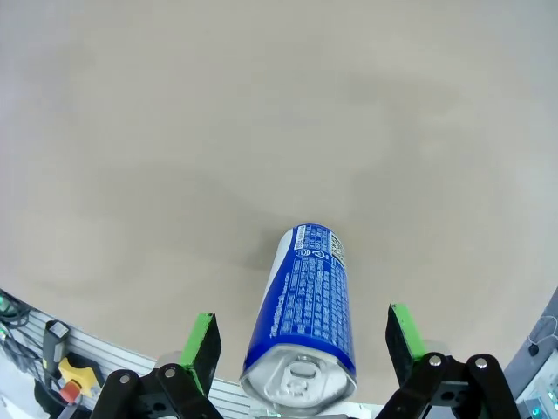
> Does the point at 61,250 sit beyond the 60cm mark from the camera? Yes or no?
No.
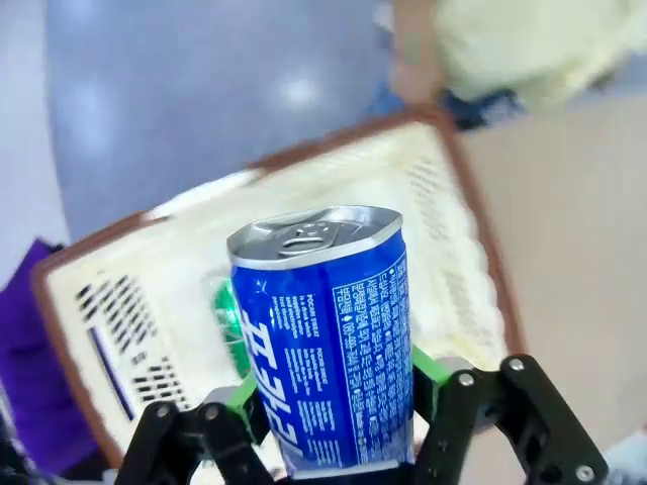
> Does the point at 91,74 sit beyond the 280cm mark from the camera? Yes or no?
No.
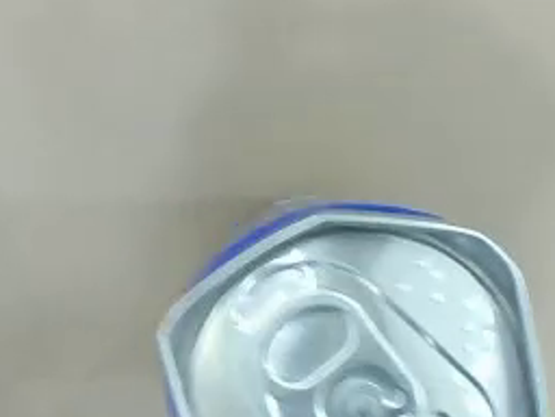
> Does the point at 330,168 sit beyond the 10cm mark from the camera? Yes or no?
Yes.
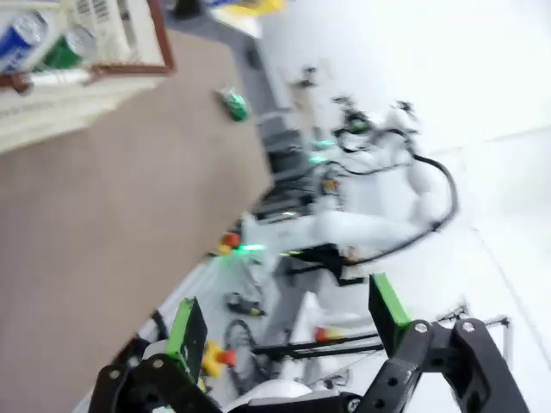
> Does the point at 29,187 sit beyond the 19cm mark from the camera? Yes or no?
Yes.
